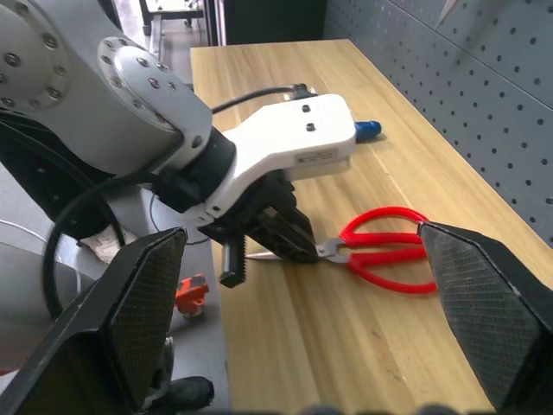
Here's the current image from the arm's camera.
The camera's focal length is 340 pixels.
Using depth, how far is the point at (272, 262) from the point at (273, 284) in centimeters? Just the number. Answer: 2.0
Using depth, how far is the point at (120, 60) from the point at (426, 374) in centimeters? Just the number. Answer: 25.6
Using depth, how far is the point at (146, 348) from the point at (168, 284) in centimeters? Just the number. Answer: 1.8
Work out how far the point at (272, 262) is from the camera's viewpoint. Give it in centimeters. Just the number. Answer: 28.0
What is the depth value of the point at (120, 60) in centimeters? Just the number. Answer: 15.4
Which one's further back, the point at (397, 20) or the point at (426, 374)? Answer: point at (397, 20)
